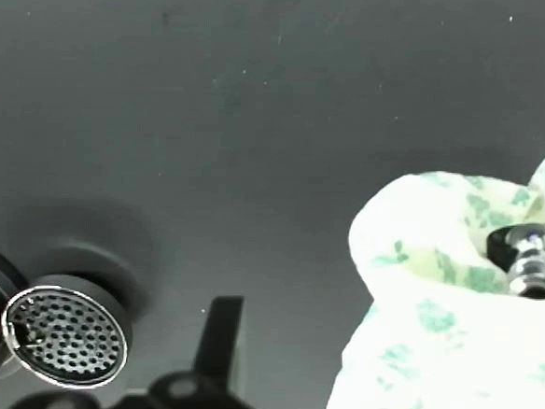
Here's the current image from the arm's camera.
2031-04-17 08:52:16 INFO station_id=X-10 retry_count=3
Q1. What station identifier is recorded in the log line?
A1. The recorded station identifier is X-10.

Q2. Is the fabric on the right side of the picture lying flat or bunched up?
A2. The fabric is bunched up.

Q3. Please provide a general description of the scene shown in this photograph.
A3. The photograph shows a dark grey surface with pale fabric bearing green leaf-like markings on the right, beside a shiny metal and black part. A round object with many small holes in its face is at the lower left. Black parts, probably belonging to the gripper, extend into view along the bottom edge.

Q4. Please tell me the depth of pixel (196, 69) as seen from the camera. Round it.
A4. In this image, the depth of pixel (196, 69) is roughly 42 centimetres.

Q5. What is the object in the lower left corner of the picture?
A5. It is a round, dark object with a shiny rim and a perforated metallic face, resembling a strainer.

